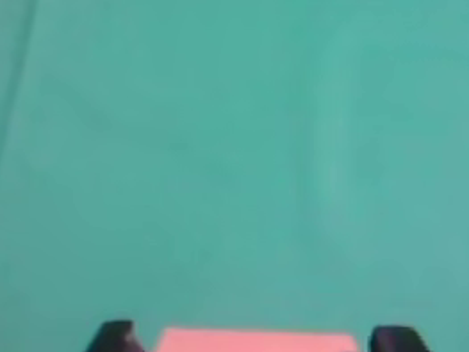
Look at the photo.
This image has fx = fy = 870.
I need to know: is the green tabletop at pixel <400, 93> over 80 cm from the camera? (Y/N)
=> N
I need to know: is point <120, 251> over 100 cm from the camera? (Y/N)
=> N
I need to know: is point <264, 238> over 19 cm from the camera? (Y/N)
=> Y
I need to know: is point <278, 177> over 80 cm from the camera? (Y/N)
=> N
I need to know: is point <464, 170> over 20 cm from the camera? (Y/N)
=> Y
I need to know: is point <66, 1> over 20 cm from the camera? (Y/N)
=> Y
